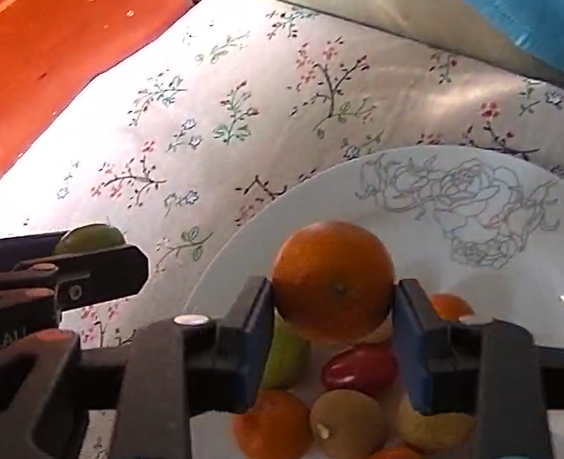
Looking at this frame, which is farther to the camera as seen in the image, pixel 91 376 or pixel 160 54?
pixel 160 54

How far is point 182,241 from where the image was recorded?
1.109ft

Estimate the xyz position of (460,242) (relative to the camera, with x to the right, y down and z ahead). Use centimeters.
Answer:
(7.8, 0.7, 26.7)

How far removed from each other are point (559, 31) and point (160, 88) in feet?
0.89

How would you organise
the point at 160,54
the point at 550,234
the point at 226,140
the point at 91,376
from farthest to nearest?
the point at 160,54 → the point at 226,140 → the point at 550,234 → the point at 91,376

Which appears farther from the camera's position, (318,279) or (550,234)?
(550,234)

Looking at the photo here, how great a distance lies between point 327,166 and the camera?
33.0 cm

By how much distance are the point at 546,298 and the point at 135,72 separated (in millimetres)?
345

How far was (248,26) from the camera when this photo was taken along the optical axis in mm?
431

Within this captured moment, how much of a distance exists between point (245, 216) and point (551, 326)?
169 mm

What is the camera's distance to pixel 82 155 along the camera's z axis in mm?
423

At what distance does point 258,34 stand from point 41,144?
0.19m

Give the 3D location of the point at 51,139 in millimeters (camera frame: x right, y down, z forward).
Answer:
(-176, -65, 452)

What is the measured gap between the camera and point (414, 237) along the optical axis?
279 millimetres

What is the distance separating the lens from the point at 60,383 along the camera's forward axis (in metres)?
0.08

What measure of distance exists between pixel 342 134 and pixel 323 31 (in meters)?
0.09

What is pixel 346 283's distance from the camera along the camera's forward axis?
0.413 feet

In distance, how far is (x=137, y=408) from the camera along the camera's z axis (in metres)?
0.07

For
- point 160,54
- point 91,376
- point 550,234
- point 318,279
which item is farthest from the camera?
point 160,54

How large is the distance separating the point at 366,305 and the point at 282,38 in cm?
31.3

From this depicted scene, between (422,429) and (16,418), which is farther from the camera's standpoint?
(422,429)

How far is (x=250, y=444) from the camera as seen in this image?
22.8cm

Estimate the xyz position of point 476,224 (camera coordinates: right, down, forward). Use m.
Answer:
(0.085, -0.001, 0.268)
